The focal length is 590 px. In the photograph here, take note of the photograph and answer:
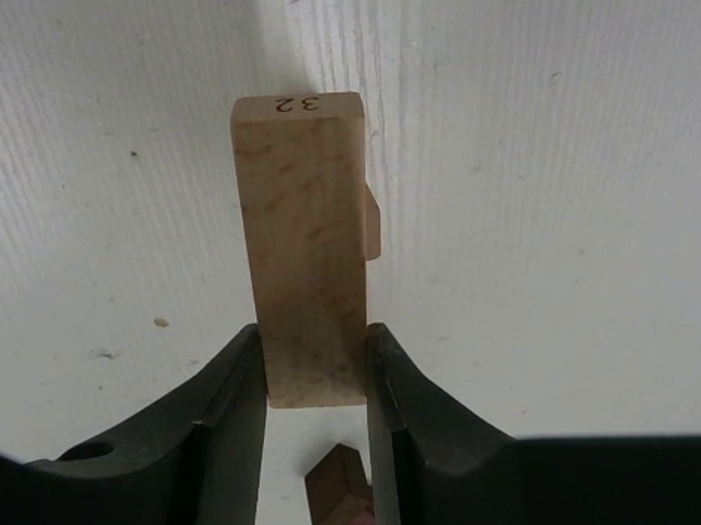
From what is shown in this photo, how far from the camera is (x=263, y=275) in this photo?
0.408ft

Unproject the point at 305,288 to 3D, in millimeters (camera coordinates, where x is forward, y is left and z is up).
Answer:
(127, 10, -6)

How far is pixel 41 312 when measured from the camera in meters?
0.217

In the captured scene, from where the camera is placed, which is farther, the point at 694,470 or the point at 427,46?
the point at 427,46

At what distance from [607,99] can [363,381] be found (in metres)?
0.146

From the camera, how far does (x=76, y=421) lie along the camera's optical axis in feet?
0.818

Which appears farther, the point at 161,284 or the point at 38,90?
the point at 161,284

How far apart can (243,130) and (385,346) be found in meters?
0.052

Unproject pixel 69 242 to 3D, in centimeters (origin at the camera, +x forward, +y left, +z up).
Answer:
(20.4, 9.9, 0.7)

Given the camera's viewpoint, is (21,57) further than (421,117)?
No

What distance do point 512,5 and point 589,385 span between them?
198mm

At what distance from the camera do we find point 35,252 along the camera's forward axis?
8.03 inches

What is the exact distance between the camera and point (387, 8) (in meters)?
0.183

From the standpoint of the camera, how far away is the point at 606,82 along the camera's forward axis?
0.212 m

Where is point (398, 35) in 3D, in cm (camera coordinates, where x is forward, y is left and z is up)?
(18.9, -1.5, 7.3)

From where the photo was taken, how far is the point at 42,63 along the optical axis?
17.2 cm

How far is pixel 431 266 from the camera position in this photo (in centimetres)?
24.2

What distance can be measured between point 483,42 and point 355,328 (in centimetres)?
11.6

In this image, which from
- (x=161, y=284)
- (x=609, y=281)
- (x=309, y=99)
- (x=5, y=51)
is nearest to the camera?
(x=309, y=99)

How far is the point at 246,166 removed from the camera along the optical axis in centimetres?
11.1

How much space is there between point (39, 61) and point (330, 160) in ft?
0.374

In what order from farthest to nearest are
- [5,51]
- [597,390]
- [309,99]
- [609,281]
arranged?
1. [597,390]
2. [609,281]
3. [5,51]
4. [309,99]

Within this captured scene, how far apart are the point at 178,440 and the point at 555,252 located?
0.682ft
